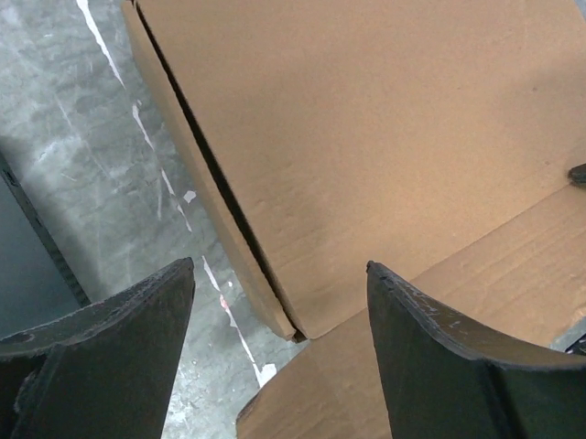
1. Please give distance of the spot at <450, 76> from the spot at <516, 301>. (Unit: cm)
12.7 cm.
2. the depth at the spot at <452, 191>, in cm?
21.3 cm.
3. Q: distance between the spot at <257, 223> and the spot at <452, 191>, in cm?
10.8 cm.
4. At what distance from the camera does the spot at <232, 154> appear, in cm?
18.7 cm.
